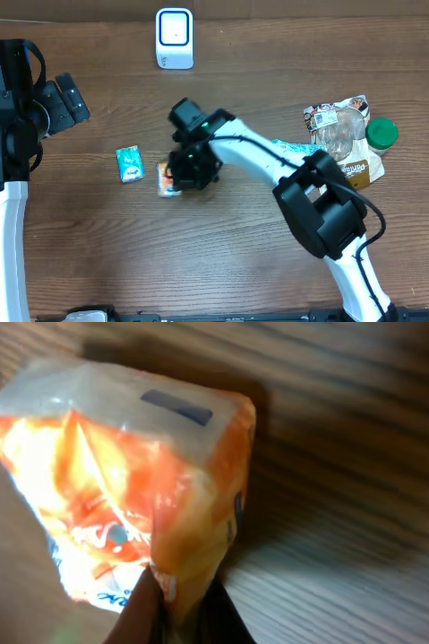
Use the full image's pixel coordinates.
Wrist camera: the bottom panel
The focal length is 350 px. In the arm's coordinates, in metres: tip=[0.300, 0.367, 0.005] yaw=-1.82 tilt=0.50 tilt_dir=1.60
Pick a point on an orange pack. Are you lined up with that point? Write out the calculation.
Orange pack: at (120, 473)
Spot straight below the gripper: (209, 557)
Offset right in the picture ≈ -0.006 m
Offset up in the picture ≈ 0.044 m
Picture right, in the arm's axes = (cos(yaw), sin(yaw)) = (cos(-1.82), sin(-1.82)) = (-0.247, -0.969)
Picture up, in the arm's axes = (-sin(yaw), cos(yaw)) = (0.969, -0.247)
Move = offset right × picture right + offset up × picture up = -0.006 × (-0.247, -0.969) + 0.044 × (0.969, -0.247) = (0.044, -0.005) m
New position = tip + move = (0.300, 0.367) + (0.044, -0.005) = (0.344, 0.362) m
Distance to move = √(0.044² + (-0.005)²) = 0.044 m
Lined up (within 0.02 m)? 0.044 ≥ 0.02, so no
